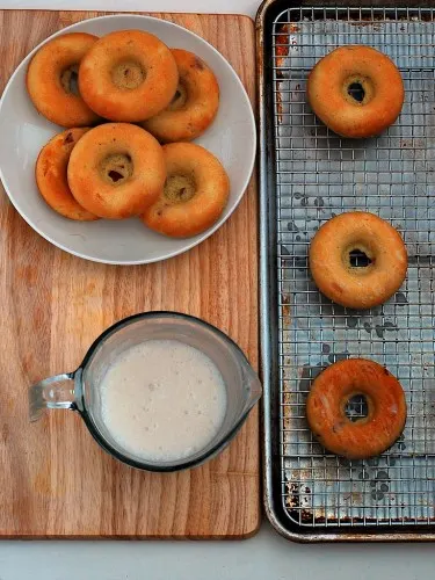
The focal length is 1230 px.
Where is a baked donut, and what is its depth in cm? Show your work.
Pixel: (356, 91)
Edges: (309, 75), (401, 106)
Span in pixels = √((401 − 309)² + (106 − 75)²) = 97 px
Real span ≈ 8.4 cm
Distance = focal length × real span / span in pixels = 1230 × 8.4 / 97 = 106.5 cm
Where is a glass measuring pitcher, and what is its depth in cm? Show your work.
Pixel: (127, 338)
Edges: (29, 391), (254, 375)
Span in pixels = √((254 − 29)² + (391 − 375)²) = 226 px
Real span ≈ 17.7 cm
Distance = focal length × real span / span in pixels = 1230 × 17.7 / 226 = 96.3 cm
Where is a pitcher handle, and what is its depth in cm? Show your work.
Pixel: (51, 394)
Edges: (29, 408), (73, 382)
Span in pixels = √((73 − 29)² + (408 − 382)²) = 51 px
Real span ≈ 4.0 cm
Distance = focal length × real span / span in pixels = 1230 × 4.0 / 51 = 96.5 cm
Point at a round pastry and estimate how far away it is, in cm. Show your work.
Pixel: (128, 75)
Edges: (79, 82), (176, 70)
Span in pixels = √((176 − 79)² + (82 − 70)²) = 98 px
Real span ≈ 8.1 cm
Distance = focal length × real span / span in pixels = 1230 × 8.1 / 98 = 101.7 cm
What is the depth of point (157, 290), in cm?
104.7
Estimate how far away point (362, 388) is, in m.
1.022
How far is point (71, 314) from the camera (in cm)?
104.0
